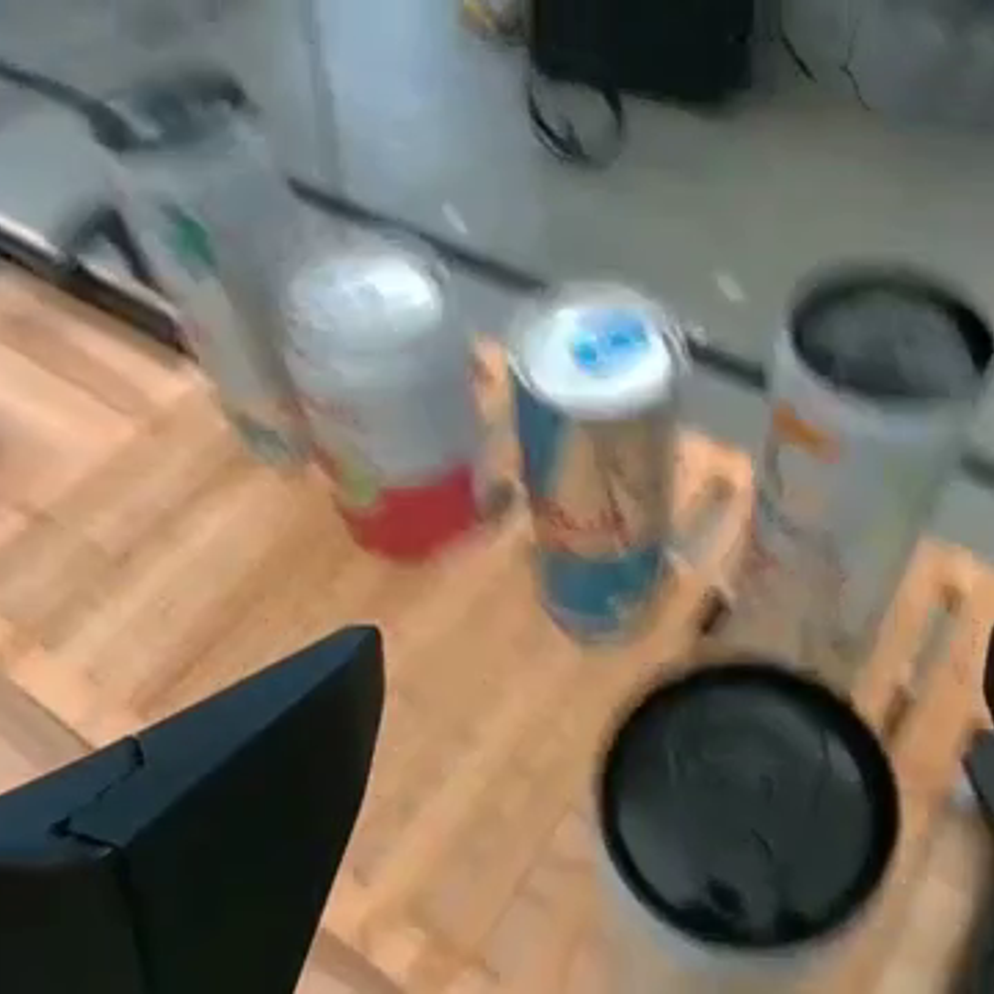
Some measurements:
(1) If a depth map placed the black-topped can at (x=749, y=802) at the distance where the pale can at (x=884, y=349) really is, would the mapped distance for the black-topped can at (x=749, y=802) be too low or too high?
Solution: Too high.
(2) Using a depth slice that isolates whichever of the black-topped can at (x=749, y=802) and the pale can at (x=884, y=349) is nearer, would the slice contain the pale can at (x=884, y=349)?
Solution: No.
(3) If the pale can at (x=884, y=349) were moved to the opposite side of the gripper, would it then be to the left of the gripper from the camera's view?
Solution: Yes.
